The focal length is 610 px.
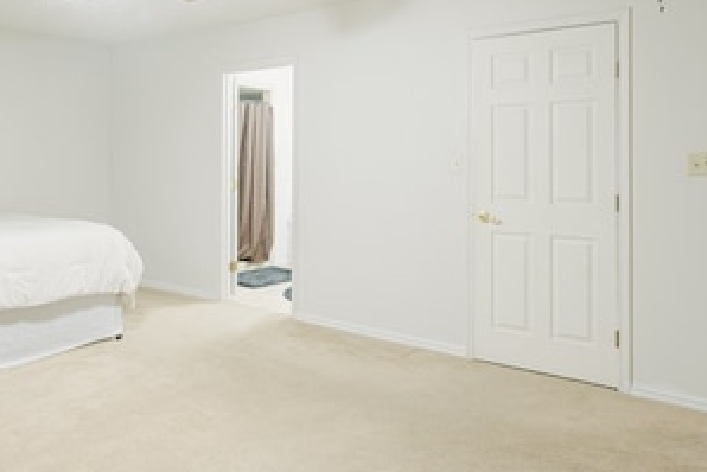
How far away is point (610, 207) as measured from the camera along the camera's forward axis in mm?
3478

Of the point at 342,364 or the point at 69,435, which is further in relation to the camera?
the point at 342,364

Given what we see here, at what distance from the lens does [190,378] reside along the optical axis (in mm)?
3456

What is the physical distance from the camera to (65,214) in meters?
5.76

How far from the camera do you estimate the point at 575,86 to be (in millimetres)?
3521

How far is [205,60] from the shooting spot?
5233 mm

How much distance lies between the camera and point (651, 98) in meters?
3.30

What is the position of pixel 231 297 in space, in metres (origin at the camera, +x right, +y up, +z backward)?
(-1.11, -0.52, -5.40)

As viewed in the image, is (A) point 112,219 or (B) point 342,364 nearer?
(B) point 342,364

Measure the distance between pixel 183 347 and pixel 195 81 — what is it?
8.24 feet

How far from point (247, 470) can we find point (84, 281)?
6.28 feet

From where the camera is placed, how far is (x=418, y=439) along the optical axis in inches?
111

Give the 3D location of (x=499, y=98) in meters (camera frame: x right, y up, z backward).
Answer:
(0.87, 0.86, -3.77)

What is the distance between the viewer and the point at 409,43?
4.09 meters

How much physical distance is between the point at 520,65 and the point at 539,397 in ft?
6.15

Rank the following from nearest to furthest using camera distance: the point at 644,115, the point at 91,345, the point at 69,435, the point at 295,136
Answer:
1. the point at 69,435
2. the point at 644,115
3. the point at 91,345
4. the point at 295,136

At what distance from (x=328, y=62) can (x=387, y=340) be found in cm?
204

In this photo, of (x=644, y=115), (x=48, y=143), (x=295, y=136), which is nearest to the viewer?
(x=644, y=115)

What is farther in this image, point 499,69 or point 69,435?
point 499,69

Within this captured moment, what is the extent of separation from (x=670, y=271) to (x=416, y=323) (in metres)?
1.55

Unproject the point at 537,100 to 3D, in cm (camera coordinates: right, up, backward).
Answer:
(106, 81, -365)

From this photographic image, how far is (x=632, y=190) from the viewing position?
3401mm

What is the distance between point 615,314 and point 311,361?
173cm
